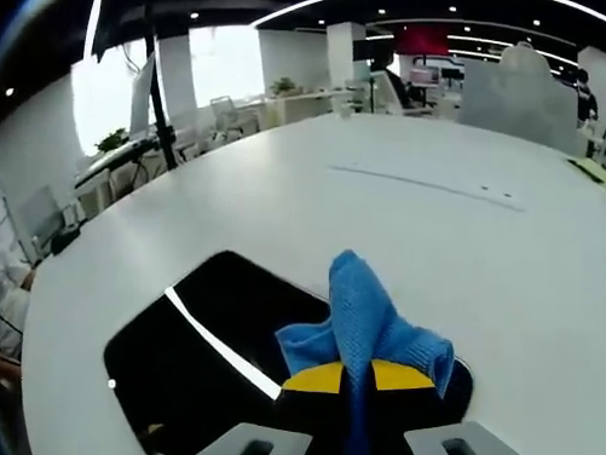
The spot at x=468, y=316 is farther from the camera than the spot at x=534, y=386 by 0.06 m.
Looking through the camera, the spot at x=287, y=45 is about 4.94 m away.
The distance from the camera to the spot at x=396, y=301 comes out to 0.16 m.
